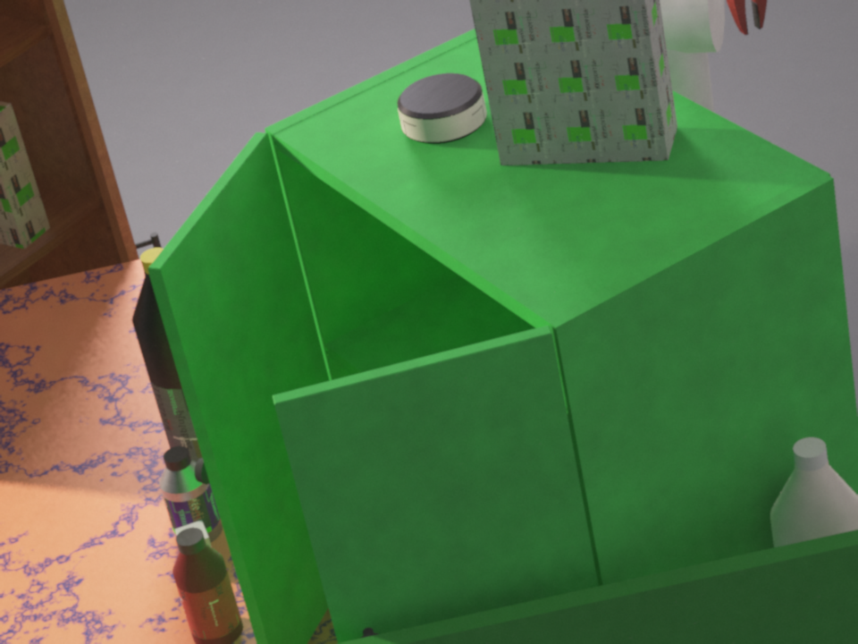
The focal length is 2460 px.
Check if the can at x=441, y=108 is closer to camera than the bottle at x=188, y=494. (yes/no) yes
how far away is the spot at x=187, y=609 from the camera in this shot Around 2.65 metres.
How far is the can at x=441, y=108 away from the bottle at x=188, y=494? ~0.63 metres
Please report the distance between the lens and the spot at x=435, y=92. Looks like 2.41 metres.
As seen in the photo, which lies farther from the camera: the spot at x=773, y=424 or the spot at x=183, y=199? It's the spot at x=183, y=199.
